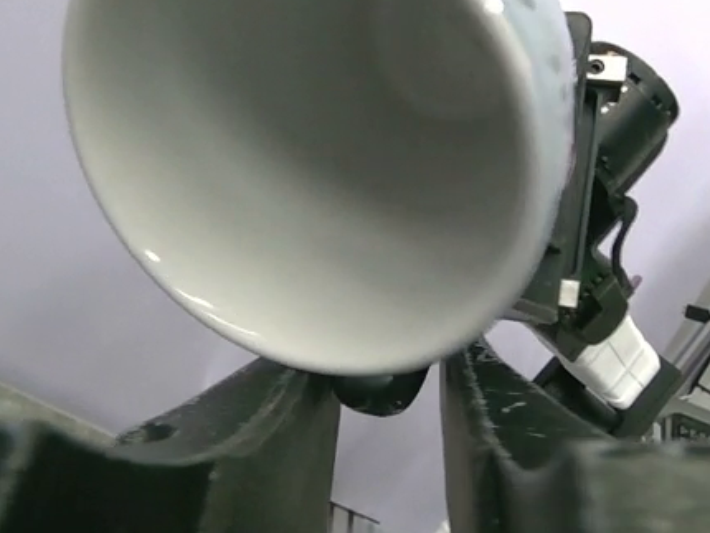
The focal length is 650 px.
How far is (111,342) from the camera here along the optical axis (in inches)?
33.02

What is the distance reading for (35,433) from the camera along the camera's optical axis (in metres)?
0.039

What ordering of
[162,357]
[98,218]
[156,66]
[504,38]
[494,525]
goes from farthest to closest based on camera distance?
1. [162,357]
2. [98,218]
3. [156,66]
4. [504,38]
5. [494,525]

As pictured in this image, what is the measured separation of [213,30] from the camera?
108 mm

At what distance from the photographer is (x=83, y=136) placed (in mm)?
99

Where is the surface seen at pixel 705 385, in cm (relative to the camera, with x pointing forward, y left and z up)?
(84.8, -48.1, -16.4)

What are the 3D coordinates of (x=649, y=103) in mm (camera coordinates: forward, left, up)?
(279, -134, 74)

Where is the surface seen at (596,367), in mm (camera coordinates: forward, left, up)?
(449, -173, -72)

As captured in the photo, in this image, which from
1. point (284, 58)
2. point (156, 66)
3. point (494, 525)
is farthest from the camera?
point (284, 58)

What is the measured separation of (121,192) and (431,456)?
2.743 feet

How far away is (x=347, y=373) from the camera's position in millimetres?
98

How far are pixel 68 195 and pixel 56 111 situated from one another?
97 mm

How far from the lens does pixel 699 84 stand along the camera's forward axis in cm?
76.1

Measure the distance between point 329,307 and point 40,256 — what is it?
2.602ft

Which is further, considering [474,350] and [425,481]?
[425,481]

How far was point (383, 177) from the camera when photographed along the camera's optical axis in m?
0.137

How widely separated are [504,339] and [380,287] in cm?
72.8

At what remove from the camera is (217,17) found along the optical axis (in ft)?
0.348

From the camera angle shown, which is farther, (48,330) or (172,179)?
(48,330)

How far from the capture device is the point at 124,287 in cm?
81.7

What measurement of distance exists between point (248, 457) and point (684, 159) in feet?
2.809

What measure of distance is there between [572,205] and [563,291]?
2.8 cm

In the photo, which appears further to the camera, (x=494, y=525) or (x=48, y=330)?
(x=48, y=330)
